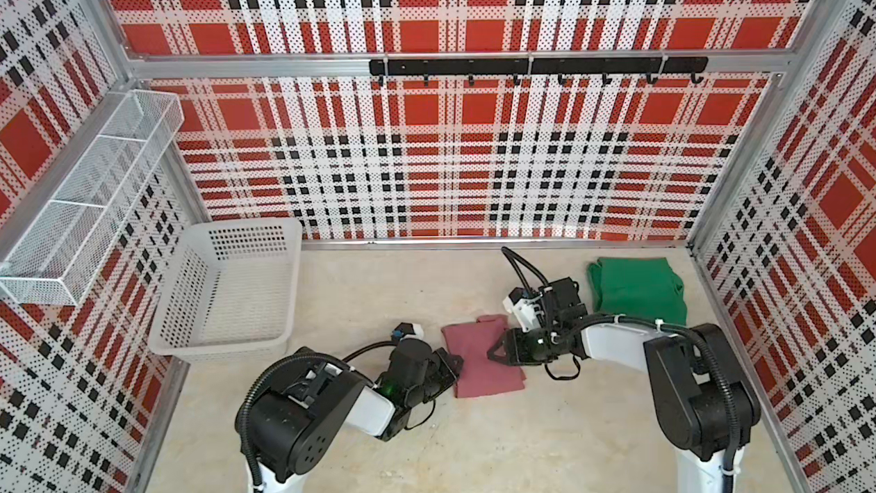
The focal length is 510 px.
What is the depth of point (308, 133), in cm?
105.2
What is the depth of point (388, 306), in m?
1.121
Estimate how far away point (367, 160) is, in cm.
111.2
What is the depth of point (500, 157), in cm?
111.0
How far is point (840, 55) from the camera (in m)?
0.837
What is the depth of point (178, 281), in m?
1.048
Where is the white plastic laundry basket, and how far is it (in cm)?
(228, 289), 115.0 cm
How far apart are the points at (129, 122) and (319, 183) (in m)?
0.377
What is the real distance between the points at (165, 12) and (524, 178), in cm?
75.4
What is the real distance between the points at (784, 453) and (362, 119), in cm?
103.2
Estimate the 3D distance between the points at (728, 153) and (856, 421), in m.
0.570
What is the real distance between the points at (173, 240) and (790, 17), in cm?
125.1
